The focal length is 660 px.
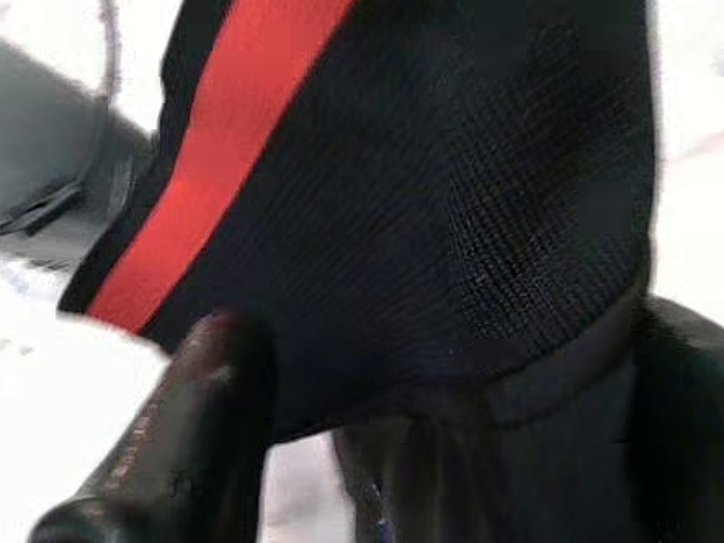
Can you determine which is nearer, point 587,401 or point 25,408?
point 587,401

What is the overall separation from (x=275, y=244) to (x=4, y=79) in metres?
0.204

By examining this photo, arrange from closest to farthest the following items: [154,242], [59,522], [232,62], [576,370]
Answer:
[59,522] < [576,370] < [232,62] < [154,242]

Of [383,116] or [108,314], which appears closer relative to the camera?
[383,116]

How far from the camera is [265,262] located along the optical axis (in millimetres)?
116

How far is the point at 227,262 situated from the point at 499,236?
63 mm

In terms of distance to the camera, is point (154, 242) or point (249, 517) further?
point (154, 242)

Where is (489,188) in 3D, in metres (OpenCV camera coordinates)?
(0.015, -0.009, 0.076)

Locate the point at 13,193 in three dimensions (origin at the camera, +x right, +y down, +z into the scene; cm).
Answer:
(-14.1, -3.1, 26.9)

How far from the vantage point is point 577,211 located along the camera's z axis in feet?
0.244

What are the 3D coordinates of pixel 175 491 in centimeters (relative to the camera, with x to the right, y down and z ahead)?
(-1.8, 2.1, 6.1)

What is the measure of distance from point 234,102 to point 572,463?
0.243 feet

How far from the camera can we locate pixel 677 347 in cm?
7.5

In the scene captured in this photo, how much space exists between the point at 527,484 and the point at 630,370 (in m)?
0.019

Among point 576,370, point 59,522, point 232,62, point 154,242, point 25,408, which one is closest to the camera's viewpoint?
point 59,522

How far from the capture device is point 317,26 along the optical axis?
3.56 inches

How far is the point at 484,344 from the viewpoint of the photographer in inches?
3.16

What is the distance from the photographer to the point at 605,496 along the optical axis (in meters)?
0.078

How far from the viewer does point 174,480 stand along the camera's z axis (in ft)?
0.202

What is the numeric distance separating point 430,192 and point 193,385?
3.6 centimetres

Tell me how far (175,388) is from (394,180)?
3.7cm

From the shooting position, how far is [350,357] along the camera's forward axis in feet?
0.342

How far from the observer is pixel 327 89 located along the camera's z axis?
3.63 inches
